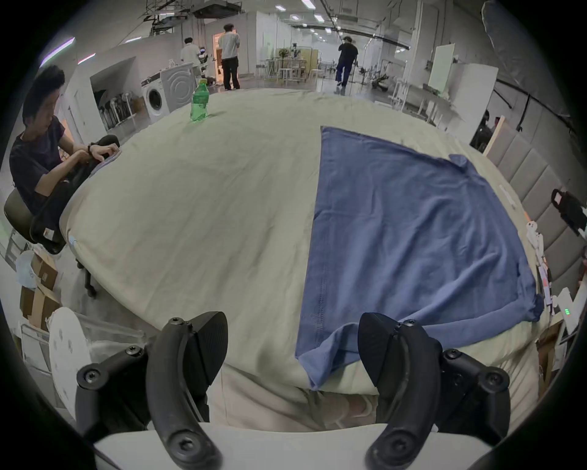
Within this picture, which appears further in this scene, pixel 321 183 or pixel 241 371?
pixel 321 183

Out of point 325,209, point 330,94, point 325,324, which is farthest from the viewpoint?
point 330,94

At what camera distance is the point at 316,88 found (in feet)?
10.686

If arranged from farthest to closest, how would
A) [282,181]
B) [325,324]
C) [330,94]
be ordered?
[330,94] → [282,181] → [325,324]

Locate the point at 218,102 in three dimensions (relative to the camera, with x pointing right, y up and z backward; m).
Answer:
(-0.350, 0.617, -0.603)

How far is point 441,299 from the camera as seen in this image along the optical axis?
0.141 meters

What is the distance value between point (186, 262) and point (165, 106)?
2589 millimetres

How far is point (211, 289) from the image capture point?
15.5 centimetres

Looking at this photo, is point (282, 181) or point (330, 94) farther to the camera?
point (330, 94)

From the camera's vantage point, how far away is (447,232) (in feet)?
0.694

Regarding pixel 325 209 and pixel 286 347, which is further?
pixel 325 209

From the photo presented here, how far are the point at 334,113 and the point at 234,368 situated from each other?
671 mm

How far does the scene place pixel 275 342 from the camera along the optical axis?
0.131m

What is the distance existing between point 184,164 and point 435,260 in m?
0.453

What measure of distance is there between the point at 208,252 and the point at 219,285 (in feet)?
0.139

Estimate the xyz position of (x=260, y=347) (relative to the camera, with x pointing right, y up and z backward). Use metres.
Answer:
(-0.029, -0.096, -0.128)

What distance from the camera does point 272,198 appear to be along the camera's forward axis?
22.7 centimetres

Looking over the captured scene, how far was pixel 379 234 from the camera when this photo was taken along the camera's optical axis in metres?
0.201

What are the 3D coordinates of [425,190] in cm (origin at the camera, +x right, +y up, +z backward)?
(25.4, 8.7, -26.7)

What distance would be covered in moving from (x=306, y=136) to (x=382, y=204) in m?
0.232

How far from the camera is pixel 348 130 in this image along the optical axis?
1.243 ft

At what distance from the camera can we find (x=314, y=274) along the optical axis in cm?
16.9

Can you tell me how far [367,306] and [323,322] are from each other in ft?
0.153
